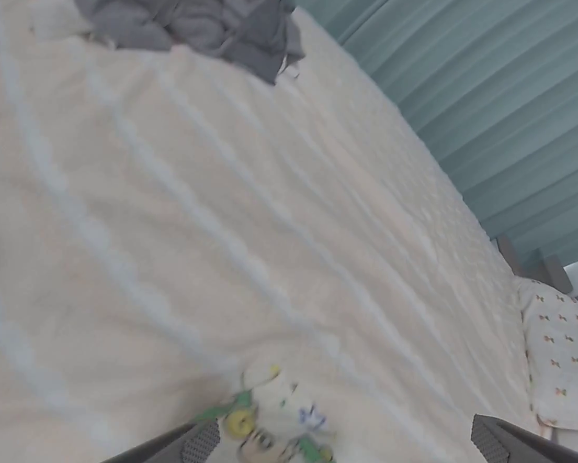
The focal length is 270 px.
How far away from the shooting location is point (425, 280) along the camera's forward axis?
0.377 metres

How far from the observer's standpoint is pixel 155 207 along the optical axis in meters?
0.198

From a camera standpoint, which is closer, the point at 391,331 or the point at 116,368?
the point at 116,368

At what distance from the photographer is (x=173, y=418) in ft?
0.418

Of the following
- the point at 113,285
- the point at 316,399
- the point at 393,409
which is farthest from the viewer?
the point at 393,409

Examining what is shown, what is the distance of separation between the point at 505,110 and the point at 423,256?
1.116 m

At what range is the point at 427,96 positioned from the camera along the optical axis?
1.139 meters

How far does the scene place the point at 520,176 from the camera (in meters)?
1.040

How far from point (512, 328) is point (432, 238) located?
0.462m

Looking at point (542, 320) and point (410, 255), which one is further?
point (542, 320)

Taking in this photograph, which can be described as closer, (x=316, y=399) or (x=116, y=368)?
(x=116, y=368)

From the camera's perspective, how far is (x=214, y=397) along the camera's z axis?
146 mm

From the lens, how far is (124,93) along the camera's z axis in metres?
0.241

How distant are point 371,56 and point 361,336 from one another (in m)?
1.377

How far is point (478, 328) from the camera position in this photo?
1.405 ft

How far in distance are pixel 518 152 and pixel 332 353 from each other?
1.403m

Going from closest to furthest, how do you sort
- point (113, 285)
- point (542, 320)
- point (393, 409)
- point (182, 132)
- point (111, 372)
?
point (111, 372), point (113, 285), point (393, 409), point (182, 132), point (542, 320)

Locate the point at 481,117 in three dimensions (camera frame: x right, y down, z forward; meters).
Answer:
(0.856, -0.581, 1.045)

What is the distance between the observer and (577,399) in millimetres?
389

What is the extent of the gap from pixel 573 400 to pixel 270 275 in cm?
92.3

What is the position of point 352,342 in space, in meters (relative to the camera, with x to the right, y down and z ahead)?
(0.057, 0.101, 0.230)

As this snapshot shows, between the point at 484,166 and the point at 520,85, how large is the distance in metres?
0.431

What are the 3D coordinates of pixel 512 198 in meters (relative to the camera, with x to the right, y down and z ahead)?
(1.116, -0.222, 1.101)
